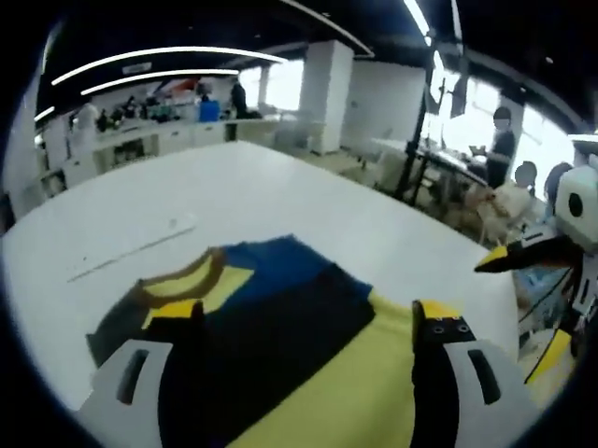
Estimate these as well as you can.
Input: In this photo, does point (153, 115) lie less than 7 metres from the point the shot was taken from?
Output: Yes.
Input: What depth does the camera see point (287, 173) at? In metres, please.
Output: Roughly 0.564 metres from the viewpoint.
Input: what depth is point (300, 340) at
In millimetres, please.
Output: About 166 millimetres from the camera.
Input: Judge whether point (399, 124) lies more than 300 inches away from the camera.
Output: No.
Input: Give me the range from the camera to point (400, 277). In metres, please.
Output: Maybe 0.260 metres.
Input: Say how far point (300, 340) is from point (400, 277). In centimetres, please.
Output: The distance is about 17.4 centimetres.
